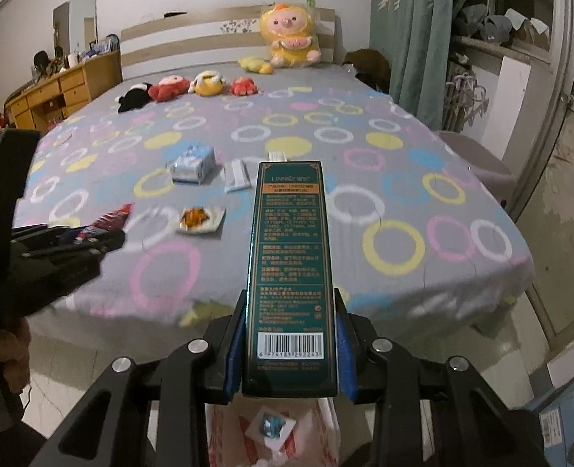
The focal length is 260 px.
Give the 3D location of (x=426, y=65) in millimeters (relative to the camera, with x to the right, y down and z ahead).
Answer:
(654, -792, 910)

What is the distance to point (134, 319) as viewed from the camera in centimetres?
28.5

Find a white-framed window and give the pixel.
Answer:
(558, 25)

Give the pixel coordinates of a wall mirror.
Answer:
(74,20)

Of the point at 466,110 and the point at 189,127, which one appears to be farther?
the point at 466,110

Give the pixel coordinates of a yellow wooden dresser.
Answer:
[62,92]

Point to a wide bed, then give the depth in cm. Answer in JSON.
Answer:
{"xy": [397, 165], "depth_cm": 53.8}

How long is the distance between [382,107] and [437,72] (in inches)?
16.56

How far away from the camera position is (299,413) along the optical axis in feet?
1.704

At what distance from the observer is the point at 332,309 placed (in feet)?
0.317

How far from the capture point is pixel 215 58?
1658 millimetres

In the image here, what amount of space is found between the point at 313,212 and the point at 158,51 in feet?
7.577

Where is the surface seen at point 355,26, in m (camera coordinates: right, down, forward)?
(0.541, -1.648, 1.541)

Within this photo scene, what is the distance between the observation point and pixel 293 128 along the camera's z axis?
67.9 centimetres

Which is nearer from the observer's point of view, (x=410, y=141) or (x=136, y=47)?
(x=410, y=141)

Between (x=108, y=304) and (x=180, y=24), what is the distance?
2168 mm

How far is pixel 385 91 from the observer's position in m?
1.456

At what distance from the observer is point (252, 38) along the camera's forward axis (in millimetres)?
1579

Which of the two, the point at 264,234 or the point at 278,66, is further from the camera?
the point at 278,66

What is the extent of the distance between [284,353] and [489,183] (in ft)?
2.510

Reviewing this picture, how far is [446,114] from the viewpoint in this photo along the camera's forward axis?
1048 mm
